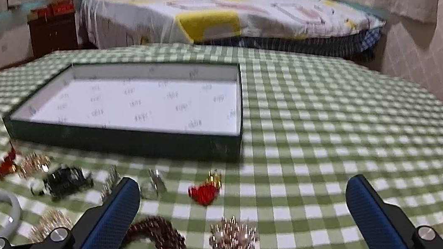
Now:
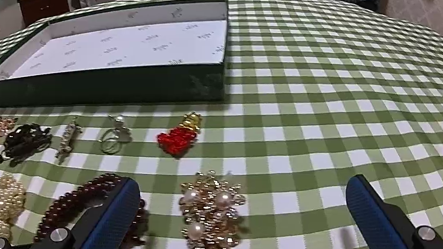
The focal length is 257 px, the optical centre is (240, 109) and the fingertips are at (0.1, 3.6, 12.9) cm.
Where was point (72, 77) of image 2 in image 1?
[108, 132]
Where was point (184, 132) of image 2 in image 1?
[210, 187]
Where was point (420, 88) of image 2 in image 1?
[400, 149]
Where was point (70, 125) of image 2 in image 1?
[111, 173]
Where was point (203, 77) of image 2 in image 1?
[222, 143]
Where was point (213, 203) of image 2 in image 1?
[236, 240]
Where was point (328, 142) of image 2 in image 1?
[318, 197]
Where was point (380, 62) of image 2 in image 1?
[368, 126]
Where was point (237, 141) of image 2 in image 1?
[250, 194]
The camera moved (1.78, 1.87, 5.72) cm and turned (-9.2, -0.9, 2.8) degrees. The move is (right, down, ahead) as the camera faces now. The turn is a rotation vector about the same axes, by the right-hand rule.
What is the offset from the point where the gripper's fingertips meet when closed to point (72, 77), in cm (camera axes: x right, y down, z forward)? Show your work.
In image 1: (108, 132)
Lens distortion: too large to triangulate
Depth ≈ 18.8 cm
Right of the camera ≈ -14.8 cm
Down from the camera ≈ -2.8 cm
Offset = (right, down, depth) - fingertips = (-14.8, -2.8, 18.8) - (0.1, 3.6, 12.9) = (-14.9, -6.4, 5.9) cm
Would the fingertips close on that exact spot? no
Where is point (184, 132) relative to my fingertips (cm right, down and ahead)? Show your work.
In image 1: (210, 187)
Lens distortion: small
Without the rotation = (210, 187) rotated by (9.2, 0.9, -2.8) degrees = (218, 145)
Shift in x = 218 - 184 = 34 px
Pixels from centre = 218 - 240 = -22 px
Depth = (focal length · move right - pixels from centre · move ahead) / shift = (257 · 1.78 - (-22) · 5.72) / 34 = (457.46 - (-125.84)) / 34 = 583.3 / 34 = 17.2 cm
Right of the camera = (x - centre x) · depth / focal length = (184 - 240) · 17.2 / 257 = -3.7 cm
Down from the camera = (y - centre y) · depth / focal length = (132 - 109) · 17.2 / 257 = 1.5 cm
Offset = (right, down, depth) - fingertips = (-3.7, 1.5, 17.2) - (0.1, 3.6, 12.9) = (-3.8, -2.1, 4.3) cm
Would the fingertips close on that exact spot? no
